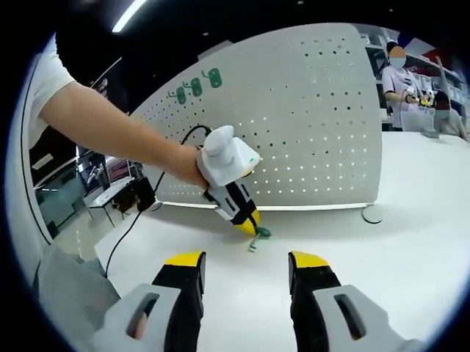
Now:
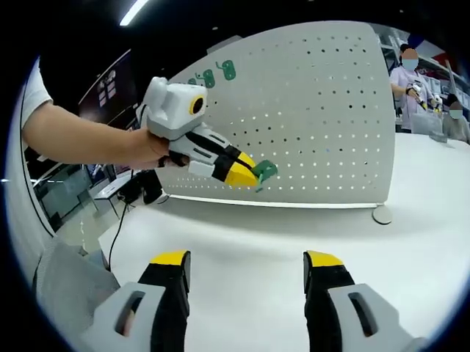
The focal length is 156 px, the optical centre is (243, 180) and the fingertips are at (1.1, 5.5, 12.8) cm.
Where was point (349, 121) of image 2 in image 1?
[335, 123]
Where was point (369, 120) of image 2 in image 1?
[355, 121]
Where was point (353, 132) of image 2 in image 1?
[339, 134]
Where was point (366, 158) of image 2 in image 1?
[353, 158]
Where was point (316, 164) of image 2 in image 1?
[303, 167]
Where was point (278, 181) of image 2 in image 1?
[266, 185]
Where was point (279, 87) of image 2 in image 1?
[263, 94]
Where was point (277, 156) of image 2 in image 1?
[264, 161]
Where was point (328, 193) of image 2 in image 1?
[317, 195]
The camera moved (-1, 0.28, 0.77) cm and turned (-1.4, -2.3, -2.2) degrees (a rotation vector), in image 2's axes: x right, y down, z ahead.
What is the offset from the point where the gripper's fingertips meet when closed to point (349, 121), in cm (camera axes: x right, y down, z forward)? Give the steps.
Match in image 1: (335, 123)
Lens distortion: too large to triangulate
Estimated depth ≈ 20.5 cm
Right of the camera ≈ 18.0 cm
Down from the camera ≈ -10.1 cm
Offset = (right, down, depth) - fingertips = (18.0, -10.1, 20.5) - (1.1, 5.5, 12.8) = (16.9, -15.6, 7.7) cm
Between the fingers? no
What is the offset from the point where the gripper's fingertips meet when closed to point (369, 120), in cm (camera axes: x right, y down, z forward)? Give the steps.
Match in image 1: (355, 121)
Lens distortion: too large to triangulate
Estimated depth ≈ 18.5 cm
Right of the camera ≈ 21.4 cm
Down from the camera ≈ -10.2 cm
Offset = (right, down, depth) - fingertips = (21.4, -10.2, 18.5) - (1.1, 5.5, 12.8) = (20.3, -15.7, 5.7) cm
Between the fingers? no
